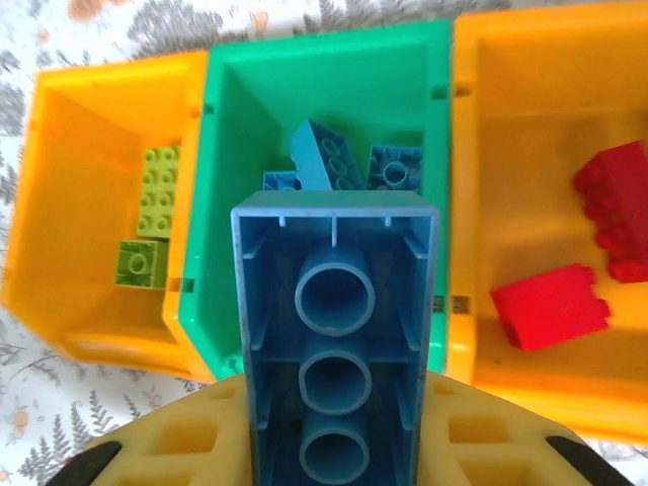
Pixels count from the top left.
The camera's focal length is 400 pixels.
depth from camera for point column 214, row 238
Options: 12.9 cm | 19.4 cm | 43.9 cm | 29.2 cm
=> 19.4 cm
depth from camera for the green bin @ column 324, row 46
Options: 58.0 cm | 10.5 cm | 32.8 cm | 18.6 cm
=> 18.6 cm
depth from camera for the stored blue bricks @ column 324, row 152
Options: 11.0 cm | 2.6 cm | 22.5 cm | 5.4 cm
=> 22.5 cm
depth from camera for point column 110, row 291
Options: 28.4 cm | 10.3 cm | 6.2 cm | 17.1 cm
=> 28.4 cm
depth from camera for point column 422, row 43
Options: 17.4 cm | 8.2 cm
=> 17.4 cm
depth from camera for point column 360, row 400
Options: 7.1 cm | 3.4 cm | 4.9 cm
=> 7.1 cm
